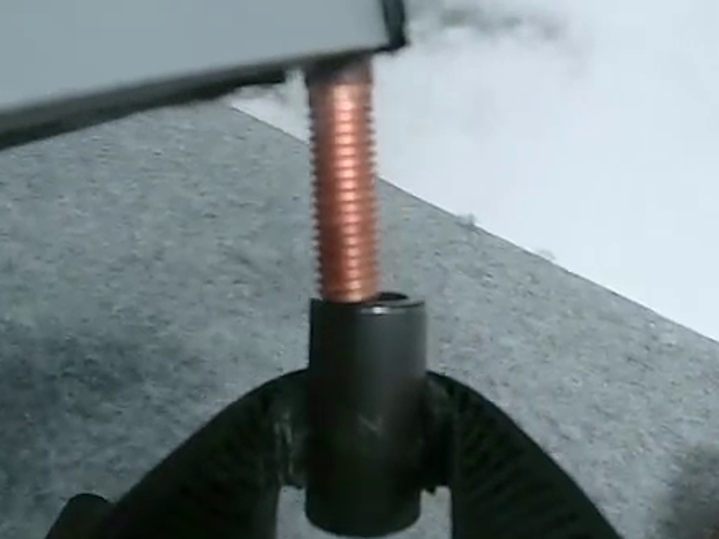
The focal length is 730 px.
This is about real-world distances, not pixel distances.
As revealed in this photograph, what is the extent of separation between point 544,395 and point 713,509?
90mm

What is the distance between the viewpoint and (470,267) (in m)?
0.47

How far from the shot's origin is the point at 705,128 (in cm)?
41.7

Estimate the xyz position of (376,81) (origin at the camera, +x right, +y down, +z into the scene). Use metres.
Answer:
(0.013, -0.142, 0.548)

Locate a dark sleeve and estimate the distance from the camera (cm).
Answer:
(366, 358), 11.2 cm

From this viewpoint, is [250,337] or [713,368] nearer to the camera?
[250,337]

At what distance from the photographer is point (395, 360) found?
11.4cm

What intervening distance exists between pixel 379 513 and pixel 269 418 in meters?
0.02

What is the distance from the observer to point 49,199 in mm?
441

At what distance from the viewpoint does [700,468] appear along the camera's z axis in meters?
0.34

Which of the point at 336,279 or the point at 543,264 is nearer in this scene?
the point at 336,279

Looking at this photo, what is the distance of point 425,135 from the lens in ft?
1.76

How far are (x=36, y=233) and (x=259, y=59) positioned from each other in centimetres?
35.7

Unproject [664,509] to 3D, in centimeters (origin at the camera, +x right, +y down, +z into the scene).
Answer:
(13.2, 10.4, 31.3)

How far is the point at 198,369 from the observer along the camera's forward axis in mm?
335

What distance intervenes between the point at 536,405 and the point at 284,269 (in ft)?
0.53

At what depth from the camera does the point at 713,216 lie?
0.43m

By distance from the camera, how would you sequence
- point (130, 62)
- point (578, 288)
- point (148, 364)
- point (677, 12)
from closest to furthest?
point (130, 62) → point (148, 364) → point (677, 12) → point (578, 288)
